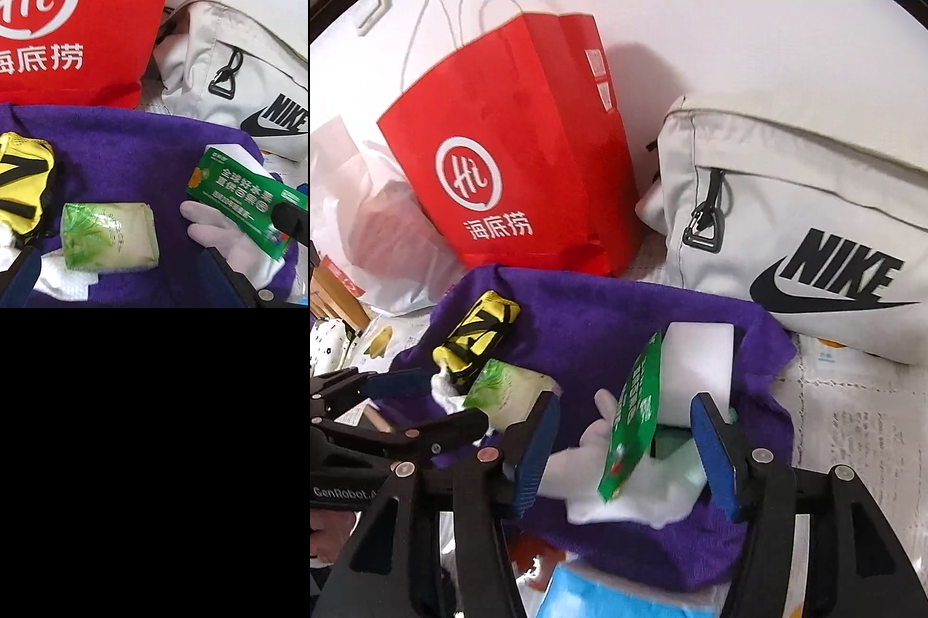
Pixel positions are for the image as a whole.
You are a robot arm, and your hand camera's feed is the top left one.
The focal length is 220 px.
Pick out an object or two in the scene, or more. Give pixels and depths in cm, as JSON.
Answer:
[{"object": "purple towel", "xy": [110, 155], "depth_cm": 23.0}, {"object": "white cloth", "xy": [66, 282], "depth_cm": 13.9}, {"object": "yellow pouch", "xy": [12, 188], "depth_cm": 15.6}, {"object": "red paper bag", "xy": [52, 18], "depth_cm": 14.1}, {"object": "pale green tissue pack", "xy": [110, 236], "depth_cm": 15.6}, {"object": "white glove", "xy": [222, 231], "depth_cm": 17.4}]

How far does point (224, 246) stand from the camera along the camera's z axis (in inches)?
6.44

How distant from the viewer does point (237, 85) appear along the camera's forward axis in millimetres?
245

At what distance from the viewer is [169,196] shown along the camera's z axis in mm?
222

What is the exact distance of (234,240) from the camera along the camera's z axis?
0.529ft

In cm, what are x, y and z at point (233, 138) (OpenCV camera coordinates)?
(10.0, -2.2, 26.7)

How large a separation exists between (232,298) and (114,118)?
198mm

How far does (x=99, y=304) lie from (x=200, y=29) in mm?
295

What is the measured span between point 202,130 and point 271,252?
6.10 inches

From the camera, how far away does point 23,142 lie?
0.178 meters

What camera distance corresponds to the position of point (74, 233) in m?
0.150

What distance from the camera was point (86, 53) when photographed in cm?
17.9

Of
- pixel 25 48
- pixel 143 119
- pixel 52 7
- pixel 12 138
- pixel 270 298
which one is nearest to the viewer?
pixel 270 298

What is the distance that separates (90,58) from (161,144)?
0.402ft

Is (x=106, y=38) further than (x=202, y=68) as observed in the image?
No

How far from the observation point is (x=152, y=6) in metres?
0.158

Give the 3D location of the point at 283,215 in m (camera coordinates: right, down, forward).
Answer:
(0.083, 0.034, 0.119)

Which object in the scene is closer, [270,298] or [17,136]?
[270,298]
